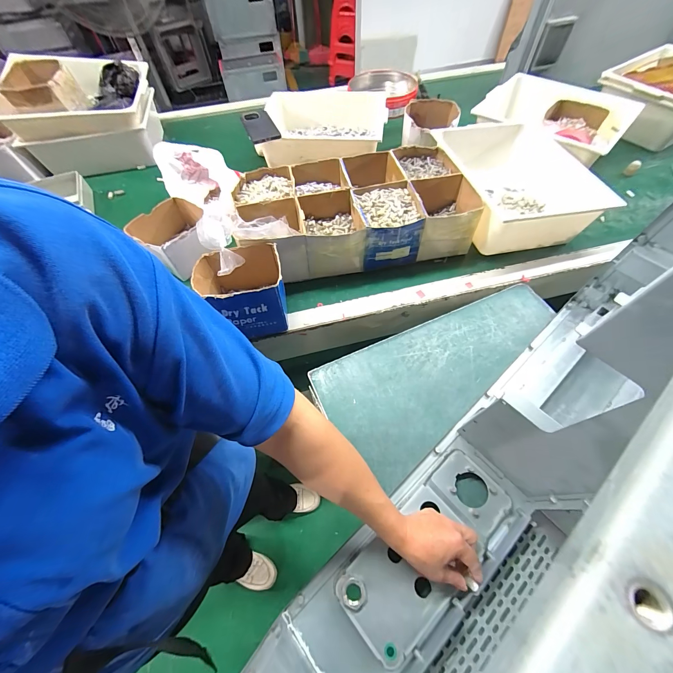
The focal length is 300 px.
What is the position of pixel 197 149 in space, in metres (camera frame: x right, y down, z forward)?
(-0.349, -0.470, 0.750)

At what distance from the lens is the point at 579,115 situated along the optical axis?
2.708 ft

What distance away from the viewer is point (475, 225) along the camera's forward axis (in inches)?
24.24

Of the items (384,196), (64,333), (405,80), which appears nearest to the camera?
(64,333)

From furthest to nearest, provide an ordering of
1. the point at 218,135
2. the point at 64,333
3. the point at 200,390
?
the point at 218,135, the point at 200,390, the point at 64,333

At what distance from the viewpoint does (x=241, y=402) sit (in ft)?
0.821

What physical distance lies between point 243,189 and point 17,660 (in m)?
0.745

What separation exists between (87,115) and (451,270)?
1.067 m

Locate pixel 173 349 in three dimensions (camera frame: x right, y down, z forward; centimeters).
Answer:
(-11.2, 0.9, 20.5)

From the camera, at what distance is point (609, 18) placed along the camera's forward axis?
1000 mm

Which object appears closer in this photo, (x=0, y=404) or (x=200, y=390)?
(x=0, y=404)

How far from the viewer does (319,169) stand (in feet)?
2.373

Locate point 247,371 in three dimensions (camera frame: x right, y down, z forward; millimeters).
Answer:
(-78, 31, 262)

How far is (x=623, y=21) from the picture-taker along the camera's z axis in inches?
39.93

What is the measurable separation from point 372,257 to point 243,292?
294 mm

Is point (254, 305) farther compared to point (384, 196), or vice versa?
point (384, 196)

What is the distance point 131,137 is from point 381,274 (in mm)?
856

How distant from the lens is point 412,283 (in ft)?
2.136

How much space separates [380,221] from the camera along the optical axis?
2.011ft

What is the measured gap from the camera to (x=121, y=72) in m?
0.875

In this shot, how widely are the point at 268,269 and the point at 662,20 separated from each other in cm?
163.8

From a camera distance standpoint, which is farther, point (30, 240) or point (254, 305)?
point (254, 305)
